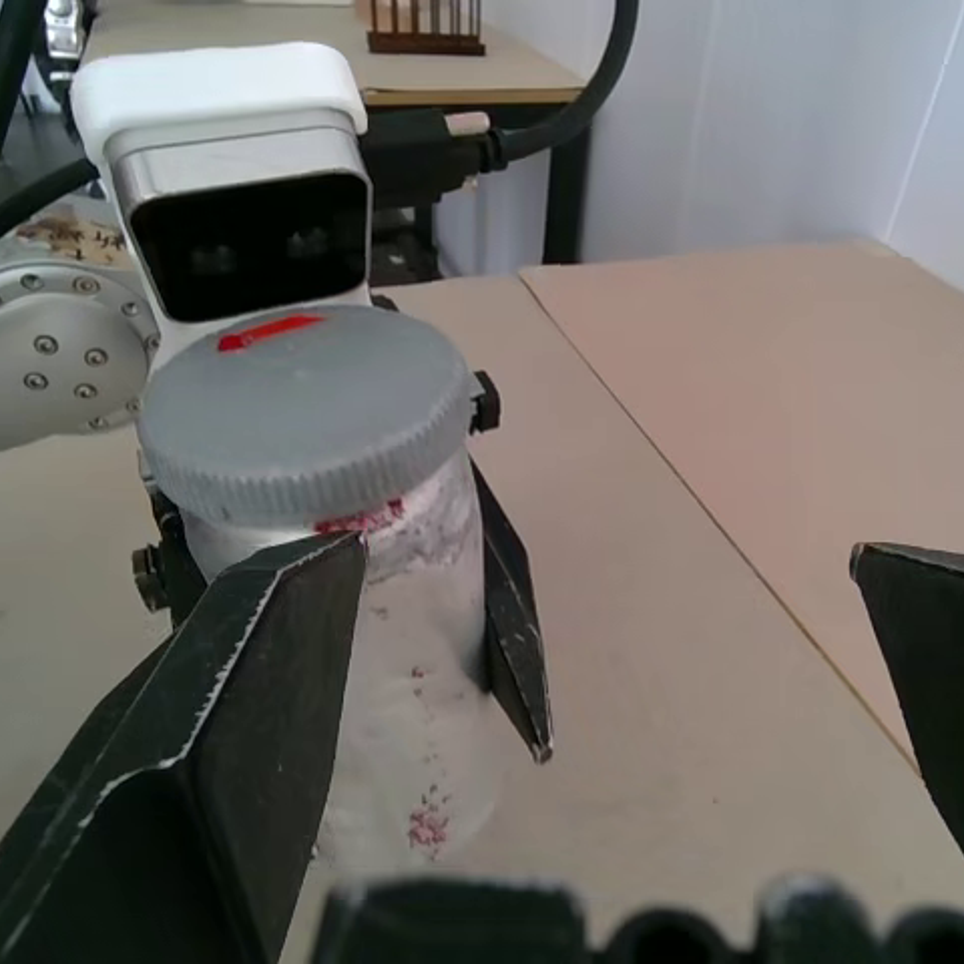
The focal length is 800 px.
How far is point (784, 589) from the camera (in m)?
0.402
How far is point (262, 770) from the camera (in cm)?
6.8
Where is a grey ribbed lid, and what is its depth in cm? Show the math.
Position in the image: (304, 422)
Edge pixels: (146, 455), (468, 374)
Apparent size = √((468 − 146)² + (455 − 374)²) = 332 px
Real size ≈ 4.7 cm
Depth = focal length × real size / apparent size = 800 × 4.7 / 332 = 11.3 cm
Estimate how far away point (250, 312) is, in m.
0.158
